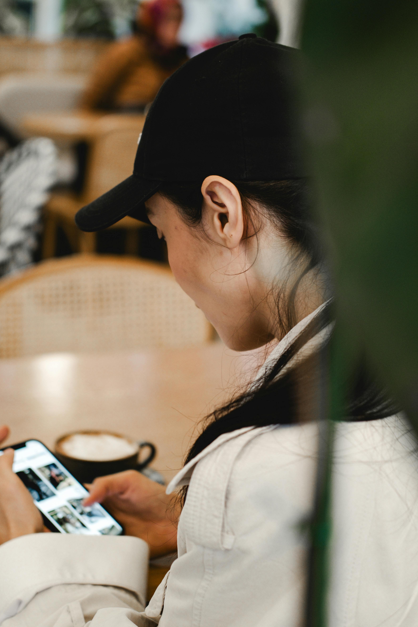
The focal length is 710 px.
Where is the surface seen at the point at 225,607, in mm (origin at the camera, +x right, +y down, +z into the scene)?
(13, 232, 565)

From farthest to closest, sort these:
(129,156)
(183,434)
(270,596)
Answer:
(129,156)
(183,434)
(270,596)

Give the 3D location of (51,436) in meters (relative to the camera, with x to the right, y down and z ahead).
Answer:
(-0.24, 0.18, 1.06)

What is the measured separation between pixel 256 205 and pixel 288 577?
335 mm

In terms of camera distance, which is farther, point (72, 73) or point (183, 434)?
point (72, 73)

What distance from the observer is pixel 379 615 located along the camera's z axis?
0.56 m

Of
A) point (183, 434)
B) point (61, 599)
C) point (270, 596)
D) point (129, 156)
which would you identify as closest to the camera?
point (270, 596)

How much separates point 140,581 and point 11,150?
13.3 ft

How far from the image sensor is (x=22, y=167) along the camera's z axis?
2.22 metres

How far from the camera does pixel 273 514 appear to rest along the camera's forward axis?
53 centimetres

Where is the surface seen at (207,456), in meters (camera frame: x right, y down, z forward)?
(0.00, 0.11, 0.57)

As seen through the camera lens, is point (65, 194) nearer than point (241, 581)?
No

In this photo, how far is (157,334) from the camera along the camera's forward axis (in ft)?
5.71

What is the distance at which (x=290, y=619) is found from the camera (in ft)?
1.72

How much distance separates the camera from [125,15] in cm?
557

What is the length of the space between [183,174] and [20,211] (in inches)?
56.8

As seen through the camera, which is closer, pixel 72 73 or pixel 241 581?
pixel 241 581

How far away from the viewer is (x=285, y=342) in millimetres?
658

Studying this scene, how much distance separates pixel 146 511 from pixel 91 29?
17.5 ft

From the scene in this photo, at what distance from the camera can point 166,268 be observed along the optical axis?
1.99 meters

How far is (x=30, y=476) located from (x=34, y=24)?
18.2ft

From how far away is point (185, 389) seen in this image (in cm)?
127

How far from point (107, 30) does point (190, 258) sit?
5.35 metres
